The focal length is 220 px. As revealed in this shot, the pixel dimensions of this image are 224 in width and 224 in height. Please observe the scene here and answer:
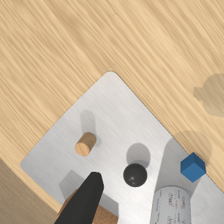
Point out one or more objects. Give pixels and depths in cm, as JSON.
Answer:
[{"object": "can", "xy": [171, 216], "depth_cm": 31.7}, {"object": "cylinder", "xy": [85, 144], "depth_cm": 35.5}, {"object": "cube", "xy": [193, 167], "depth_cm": 32.6}, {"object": "ball", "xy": [135, 175], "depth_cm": 35.3}]

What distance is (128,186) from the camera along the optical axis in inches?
16.37

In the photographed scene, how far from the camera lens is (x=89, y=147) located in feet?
1.175

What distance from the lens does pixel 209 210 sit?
0.392 m

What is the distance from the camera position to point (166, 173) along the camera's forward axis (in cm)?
38.1

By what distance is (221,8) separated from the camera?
0.836 ft

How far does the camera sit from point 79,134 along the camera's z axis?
39.6 centimetres

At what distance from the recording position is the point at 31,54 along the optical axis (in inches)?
14.33

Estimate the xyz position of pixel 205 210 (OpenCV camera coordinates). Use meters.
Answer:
(0.187, 0.207, 0.394)

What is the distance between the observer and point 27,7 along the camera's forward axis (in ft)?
1.093

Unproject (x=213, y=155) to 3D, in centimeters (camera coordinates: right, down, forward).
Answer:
(17.4, 7.6, 34.3)
